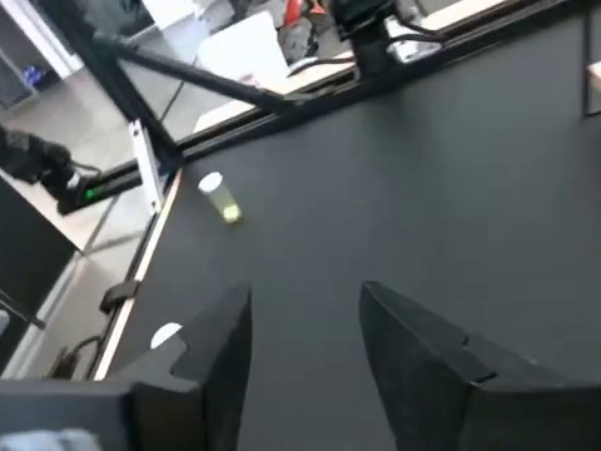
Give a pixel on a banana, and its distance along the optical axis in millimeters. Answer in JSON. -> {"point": null, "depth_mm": null}
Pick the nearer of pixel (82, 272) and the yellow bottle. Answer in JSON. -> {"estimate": "yellow bottle"}
